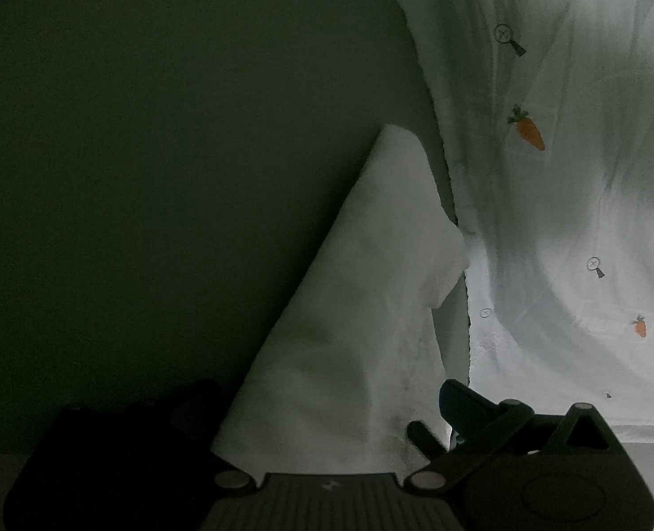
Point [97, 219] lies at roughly 4.0 inches from the camera.
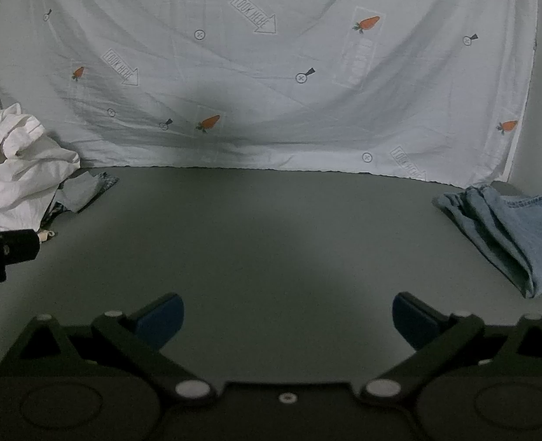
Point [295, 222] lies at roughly 23.7 inches from the camera.
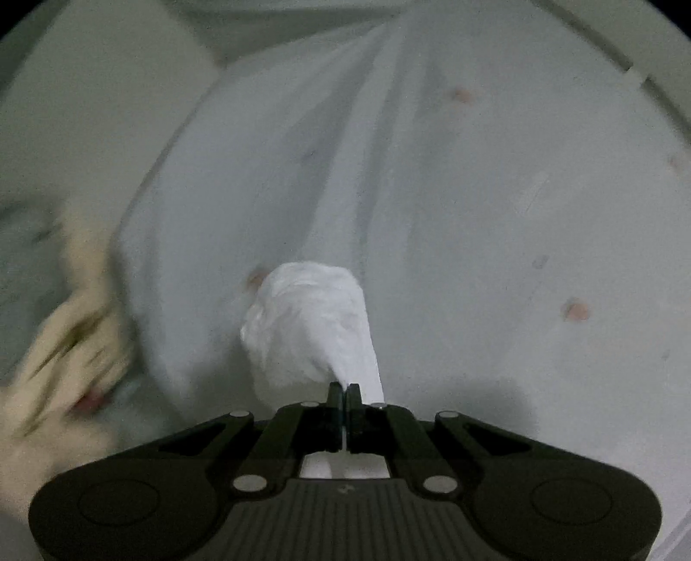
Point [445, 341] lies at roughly 17.7 inches from the camera.
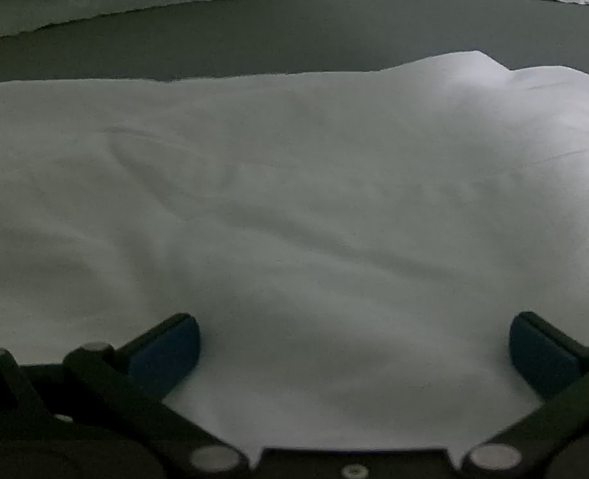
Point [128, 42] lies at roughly 14.9 inches from the camera.
